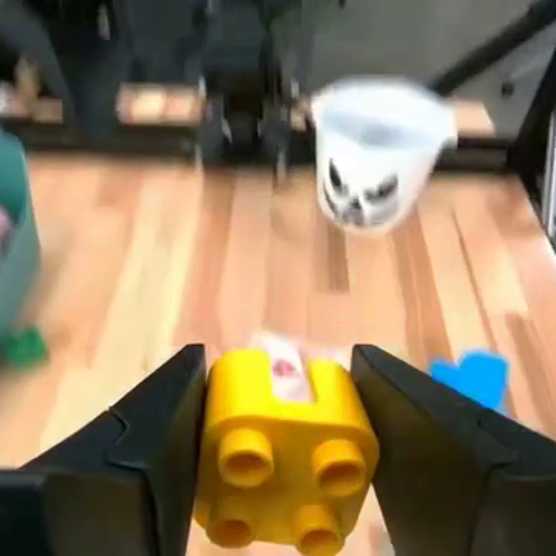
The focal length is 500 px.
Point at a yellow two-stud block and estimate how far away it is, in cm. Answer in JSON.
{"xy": [280, 448], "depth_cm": 8.5}
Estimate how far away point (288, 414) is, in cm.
8.4
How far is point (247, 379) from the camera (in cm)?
9.2
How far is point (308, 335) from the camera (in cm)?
47.8
